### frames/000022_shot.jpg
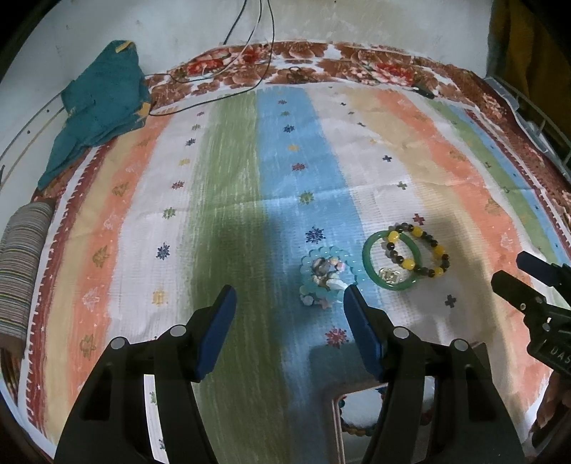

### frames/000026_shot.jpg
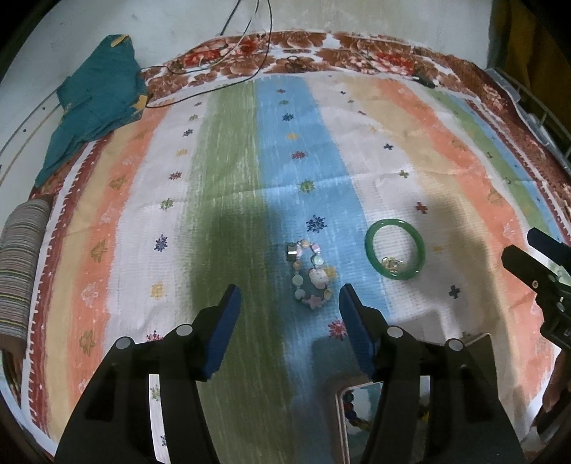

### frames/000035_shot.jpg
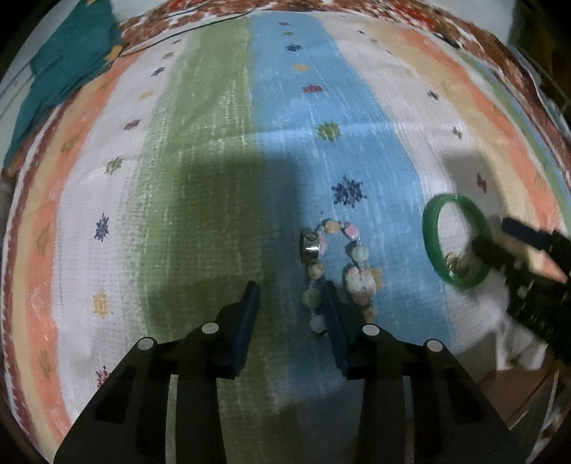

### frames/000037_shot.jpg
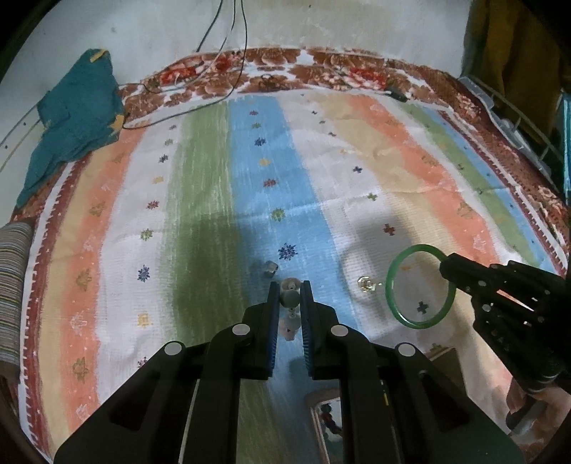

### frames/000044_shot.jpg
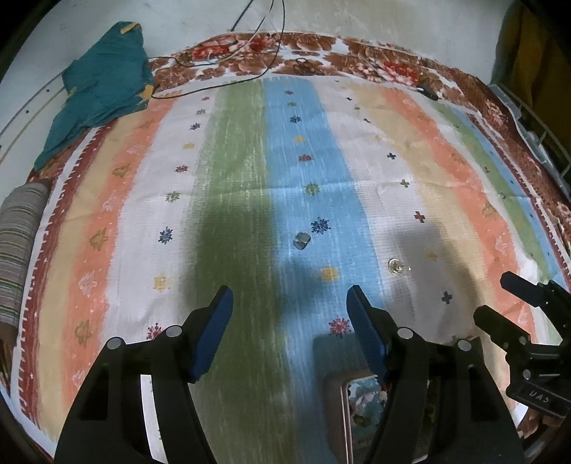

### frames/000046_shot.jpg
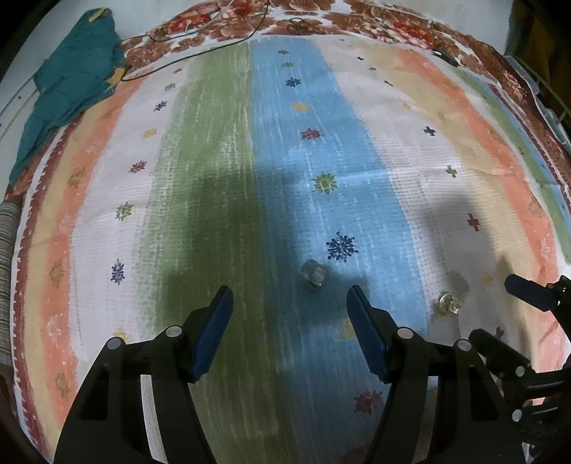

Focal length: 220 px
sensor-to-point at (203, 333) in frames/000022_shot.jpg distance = 7.7 cm
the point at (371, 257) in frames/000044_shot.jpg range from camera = 23.4 cm
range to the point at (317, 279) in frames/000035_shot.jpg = 12.0 cm
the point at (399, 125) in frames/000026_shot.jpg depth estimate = 34.2 cm
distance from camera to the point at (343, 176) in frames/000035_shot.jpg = 14.2 cm
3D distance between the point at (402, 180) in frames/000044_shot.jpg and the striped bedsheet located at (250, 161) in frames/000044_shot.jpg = 22.8 cm
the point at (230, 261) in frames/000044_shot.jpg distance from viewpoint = 22.5 cm
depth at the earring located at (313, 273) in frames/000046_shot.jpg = 14.9 cm
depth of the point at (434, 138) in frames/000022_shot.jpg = 36.0 cm
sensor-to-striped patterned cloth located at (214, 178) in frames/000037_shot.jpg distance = 32.1 cm
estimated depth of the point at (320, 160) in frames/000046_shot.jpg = 18.5 cm
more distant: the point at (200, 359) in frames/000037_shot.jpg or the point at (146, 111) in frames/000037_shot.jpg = the point at (146, 111) in frames/000037_shot.jpg
